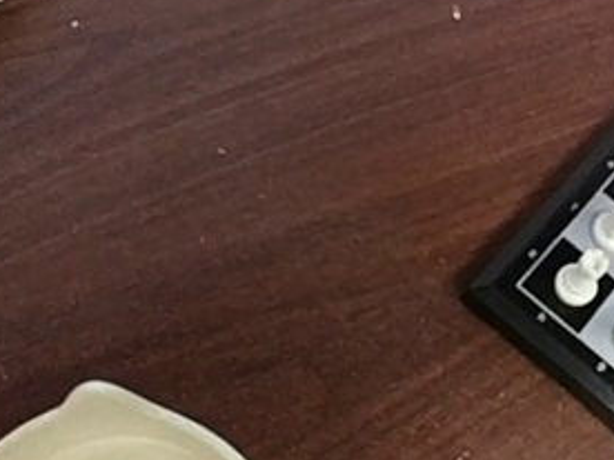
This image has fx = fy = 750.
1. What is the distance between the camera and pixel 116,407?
~0.245 m
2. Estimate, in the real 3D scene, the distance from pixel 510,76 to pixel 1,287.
~0.261 m
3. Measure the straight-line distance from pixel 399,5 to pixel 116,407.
~0.249 m
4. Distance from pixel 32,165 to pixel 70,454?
~0.135 m
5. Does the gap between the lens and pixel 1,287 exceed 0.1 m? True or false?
true
